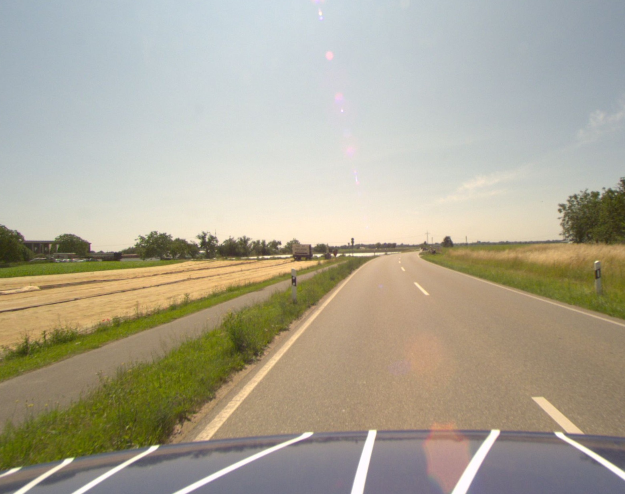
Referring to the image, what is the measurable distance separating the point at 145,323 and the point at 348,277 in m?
9.91

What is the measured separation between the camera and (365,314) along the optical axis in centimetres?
883

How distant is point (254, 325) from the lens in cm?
826

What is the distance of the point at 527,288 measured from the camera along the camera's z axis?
11.4m

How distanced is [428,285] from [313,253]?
56.0m

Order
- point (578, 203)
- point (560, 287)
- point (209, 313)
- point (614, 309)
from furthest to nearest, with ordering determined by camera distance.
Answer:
point (578, 203), point (209, 313), point (560, 287), point (614, 309)

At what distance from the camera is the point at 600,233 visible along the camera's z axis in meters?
33.6

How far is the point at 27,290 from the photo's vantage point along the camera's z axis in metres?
33.4

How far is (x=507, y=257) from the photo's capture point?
83.6 ft

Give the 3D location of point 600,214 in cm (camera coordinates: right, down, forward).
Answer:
(3716, -425, 4107)

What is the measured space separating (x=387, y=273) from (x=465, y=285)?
7.54 m

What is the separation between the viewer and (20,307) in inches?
849

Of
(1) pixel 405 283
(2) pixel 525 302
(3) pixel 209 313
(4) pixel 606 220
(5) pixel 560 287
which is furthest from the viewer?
(4) pixel 606 220

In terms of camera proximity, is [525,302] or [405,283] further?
[405,283]

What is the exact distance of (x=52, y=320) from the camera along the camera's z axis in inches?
662

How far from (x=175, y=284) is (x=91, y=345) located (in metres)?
21.7

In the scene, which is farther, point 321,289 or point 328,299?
point 321,289

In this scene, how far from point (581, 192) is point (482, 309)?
50.3 meters

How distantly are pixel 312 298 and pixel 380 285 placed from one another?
5.84 m

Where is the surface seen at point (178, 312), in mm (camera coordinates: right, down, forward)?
(-4786, 2466, 14704)

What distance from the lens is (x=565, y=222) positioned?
44.7 metres

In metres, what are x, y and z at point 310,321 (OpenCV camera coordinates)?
(0.05, 1.69, 8.28)

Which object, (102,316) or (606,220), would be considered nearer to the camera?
(102,316)
